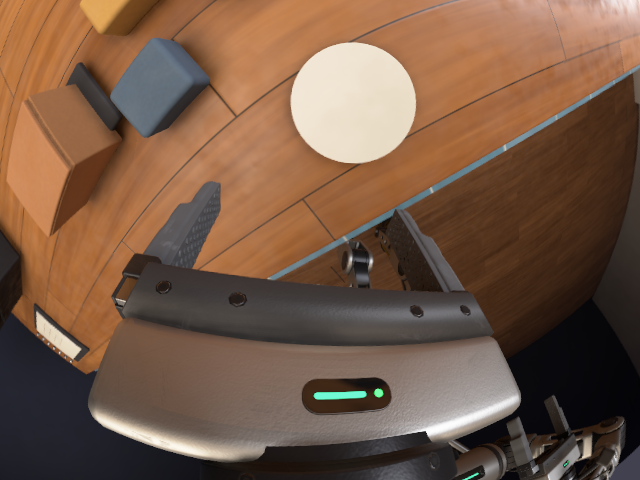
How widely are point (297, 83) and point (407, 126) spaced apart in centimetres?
14.1

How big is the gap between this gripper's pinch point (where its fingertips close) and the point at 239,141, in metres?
0.186

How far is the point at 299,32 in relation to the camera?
203 millimetres

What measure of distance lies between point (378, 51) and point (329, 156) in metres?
0.143

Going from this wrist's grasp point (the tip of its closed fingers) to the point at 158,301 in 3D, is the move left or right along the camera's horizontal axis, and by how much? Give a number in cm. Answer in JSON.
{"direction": "left", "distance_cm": 3.3}

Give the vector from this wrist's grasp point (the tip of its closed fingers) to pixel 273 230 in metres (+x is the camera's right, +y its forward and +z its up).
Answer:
(-0.061, 0.205, -0.006)

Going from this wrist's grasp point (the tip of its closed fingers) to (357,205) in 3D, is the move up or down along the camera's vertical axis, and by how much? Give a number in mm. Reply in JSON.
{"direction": "up", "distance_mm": 29}

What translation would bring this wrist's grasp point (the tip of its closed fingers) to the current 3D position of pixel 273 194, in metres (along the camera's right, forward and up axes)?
(-0.056, 0.171, 0.041)

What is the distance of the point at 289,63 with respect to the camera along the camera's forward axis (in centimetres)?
22.5

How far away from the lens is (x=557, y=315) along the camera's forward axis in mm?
2643

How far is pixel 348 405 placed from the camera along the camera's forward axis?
0.133 feet

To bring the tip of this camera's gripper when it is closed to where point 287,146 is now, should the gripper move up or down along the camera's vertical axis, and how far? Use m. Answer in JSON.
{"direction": "up", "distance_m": 0.095}

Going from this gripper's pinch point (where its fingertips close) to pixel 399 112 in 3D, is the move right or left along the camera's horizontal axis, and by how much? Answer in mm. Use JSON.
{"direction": "right", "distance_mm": 103}

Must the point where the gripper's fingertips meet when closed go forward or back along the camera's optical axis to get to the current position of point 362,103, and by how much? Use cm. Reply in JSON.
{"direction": "forward", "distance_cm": 9.9}

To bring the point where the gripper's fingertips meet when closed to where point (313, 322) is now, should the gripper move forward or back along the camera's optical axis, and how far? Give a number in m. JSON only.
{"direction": "back", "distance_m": 0.094}

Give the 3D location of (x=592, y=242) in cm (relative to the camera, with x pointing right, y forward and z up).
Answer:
(339.3, 168.0, -3.1)

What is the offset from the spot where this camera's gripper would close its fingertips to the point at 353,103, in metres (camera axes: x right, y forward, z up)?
(0.045, 0.099, 0.137)

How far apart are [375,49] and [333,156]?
0.467 feet

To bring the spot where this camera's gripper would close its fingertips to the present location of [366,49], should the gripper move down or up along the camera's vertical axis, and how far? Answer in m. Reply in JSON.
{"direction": "up", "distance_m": 0.192}

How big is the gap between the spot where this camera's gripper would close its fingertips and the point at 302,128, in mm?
160
